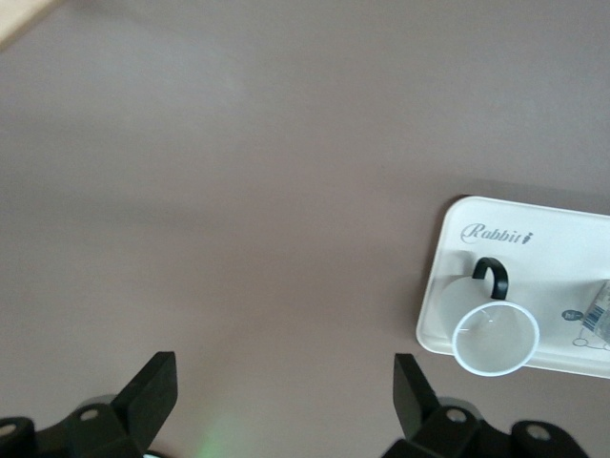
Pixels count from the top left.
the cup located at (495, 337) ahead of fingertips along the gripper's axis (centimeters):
30.1
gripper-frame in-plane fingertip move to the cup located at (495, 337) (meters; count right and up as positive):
0.251, -0.099
